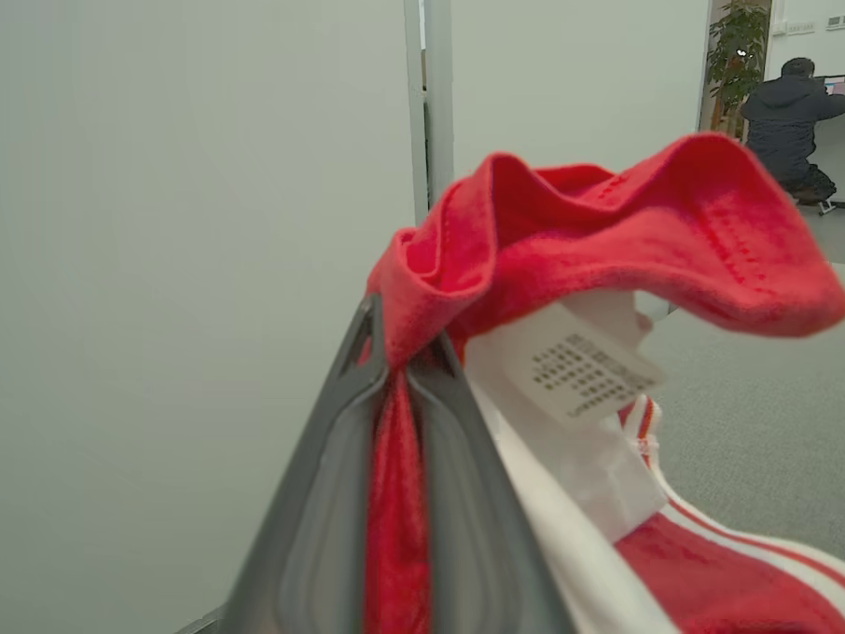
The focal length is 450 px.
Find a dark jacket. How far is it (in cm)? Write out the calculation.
Location: (789, 103)
Edges: (750, 95), (813, 139)
Size in the image = sqrt((813 - 750)^2 + (139 - 95)^2) = 77 px
Real size: about 45.2 cm
Distance from the camera = focal length * real size / size in the image = 450 * 45.2 / 77 = 264.2 cm
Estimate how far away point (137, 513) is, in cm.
57.6
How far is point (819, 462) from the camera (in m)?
0.430
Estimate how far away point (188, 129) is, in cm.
50.5
